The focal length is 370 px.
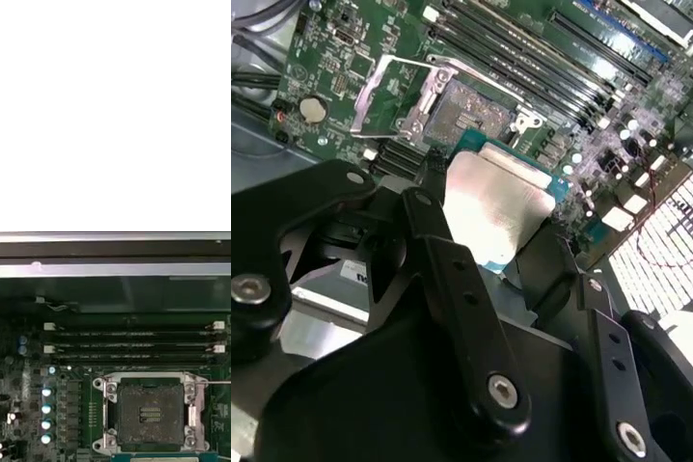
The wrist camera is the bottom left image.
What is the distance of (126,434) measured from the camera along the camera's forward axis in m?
0.325

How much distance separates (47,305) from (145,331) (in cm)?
8.8

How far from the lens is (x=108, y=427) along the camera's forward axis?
0.329 metres

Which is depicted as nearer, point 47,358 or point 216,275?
point 216,275

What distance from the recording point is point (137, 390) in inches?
12.92

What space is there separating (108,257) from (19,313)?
0.170 meters

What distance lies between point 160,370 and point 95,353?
0.060 metres

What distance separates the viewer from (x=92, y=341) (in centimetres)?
33.8

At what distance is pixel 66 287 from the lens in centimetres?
26.8

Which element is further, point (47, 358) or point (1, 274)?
point (47, 358)

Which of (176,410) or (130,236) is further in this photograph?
(130,236)

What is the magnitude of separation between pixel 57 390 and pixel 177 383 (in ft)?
0.352

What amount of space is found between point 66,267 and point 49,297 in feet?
0.369

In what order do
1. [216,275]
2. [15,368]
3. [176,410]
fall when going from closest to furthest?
[216,275], [176,410], [15,368]

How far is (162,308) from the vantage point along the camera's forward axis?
32.1 cm

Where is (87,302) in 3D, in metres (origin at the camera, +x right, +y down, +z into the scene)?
(-0.023, -0.037, 0.317)

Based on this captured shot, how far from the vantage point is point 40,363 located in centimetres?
34.2

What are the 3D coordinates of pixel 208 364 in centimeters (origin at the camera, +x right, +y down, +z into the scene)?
(8.3, 1.6, 32.6)

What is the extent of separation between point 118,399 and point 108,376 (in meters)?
0.022

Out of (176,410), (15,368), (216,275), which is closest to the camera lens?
(216,275)

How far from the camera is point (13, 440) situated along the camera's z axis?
33.7 cm

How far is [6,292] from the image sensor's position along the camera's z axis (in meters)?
0.274

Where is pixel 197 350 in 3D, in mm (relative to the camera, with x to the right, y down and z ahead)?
(73, 3, 326)
